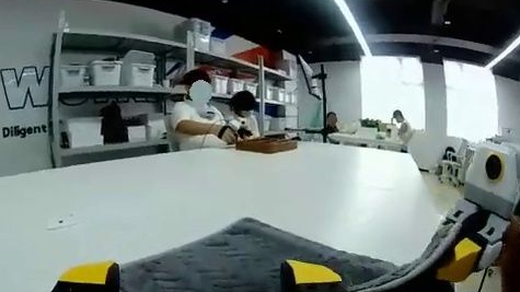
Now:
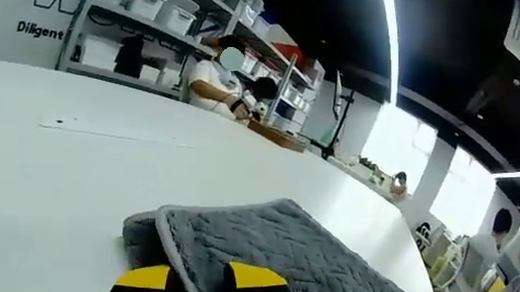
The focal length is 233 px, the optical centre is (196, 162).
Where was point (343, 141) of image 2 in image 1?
[339, 113]
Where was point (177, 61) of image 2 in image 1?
[157, 110]
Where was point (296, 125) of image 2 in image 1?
[291, 119]
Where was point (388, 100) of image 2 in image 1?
[362, 54]
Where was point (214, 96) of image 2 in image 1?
[200, 131]
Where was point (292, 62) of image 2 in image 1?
[261, 64]
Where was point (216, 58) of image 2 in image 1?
[187, 96]
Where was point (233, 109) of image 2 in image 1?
[221, 136]
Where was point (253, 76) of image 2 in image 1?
[230, 94]
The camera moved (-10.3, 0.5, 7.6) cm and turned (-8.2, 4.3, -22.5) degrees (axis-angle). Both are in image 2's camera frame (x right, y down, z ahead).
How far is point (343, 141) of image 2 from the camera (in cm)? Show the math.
In image 1: (339, 113)
Lens distortion: too large to triangulate
Estimated depth ≈ 508.6 cm
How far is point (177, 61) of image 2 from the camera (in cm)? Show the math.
In image 1: (157, 110)
Lens distortion: too large to triangulate
Estimated depth ≈ 282.8 cm
